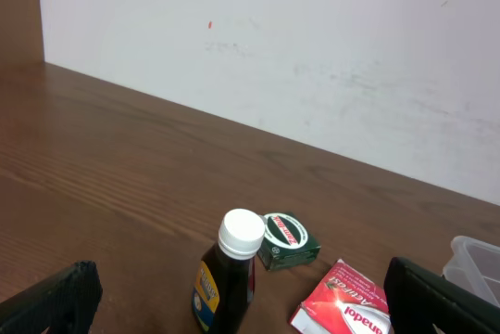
[request] Please report the left/right offset of the red-and-white box at pixel (343,309) from the gripper.
Options: right by 9.2 cm | left by 9.2 cm
[reply] right by 9.2 cm
[request] In gripper-forward terms, how far away is the red-and-white box at pixel (343,309) from the tips?
Options: 10.6 cm | 21.3 cm
[reply] 10.6 cm
[request] In the eye-in-hand camera, how far vertically is the small dark bottle at pixel (224,283) from the gripper's approach line?
Options: down by 9.1 cm | up by 9.1 cm
[reply] down by 9.1 cm
[request] Side offset from my fingertips to the small dark bottle at pixel (224,283)?
[reply] left by 0.7 cm
[request] Would you say the green box at pixel (290,249) is less than 10 cm from the gripper's fingertips?
Options: Yes | No
[reply] No
[request] how far is the small dark bottle at pixel (224,283) in front of gripper along the direction its pointing
Options: 8.1 cm | 5.6 cm
[reply] 8.1 cm
